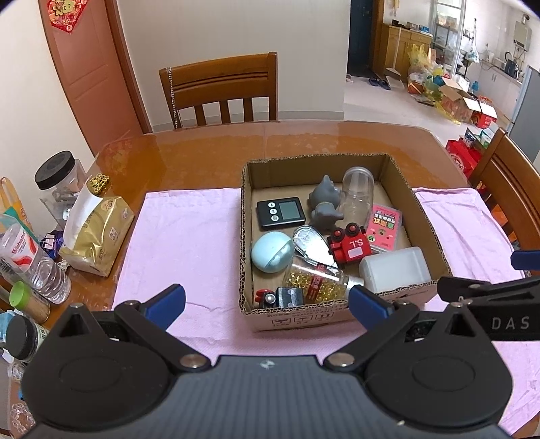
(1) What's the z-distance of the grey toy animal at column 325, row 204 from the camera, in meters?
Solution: 0.348
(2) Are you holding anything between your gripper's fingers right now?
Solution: No, nothing
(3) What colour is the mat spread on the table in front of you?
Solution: Pale pink
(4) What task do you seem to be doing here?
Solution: Picking or sorting items from a box
